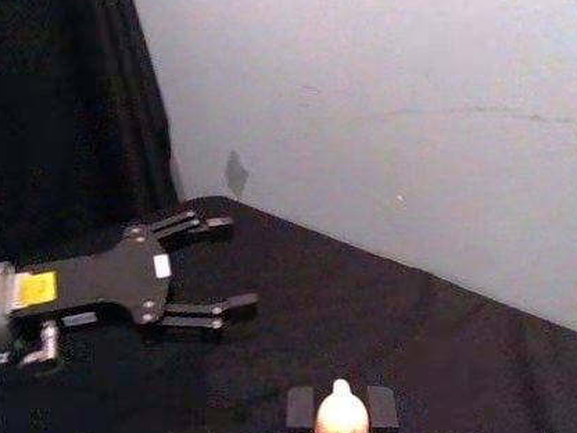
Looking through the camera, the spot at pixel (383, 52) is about 521 millimetres away.
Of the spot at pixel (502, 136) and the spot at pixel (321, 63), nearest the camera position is the spot at pixel (502, 136).
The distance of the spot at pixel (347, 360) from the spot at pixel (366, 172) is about 227 millimetres.
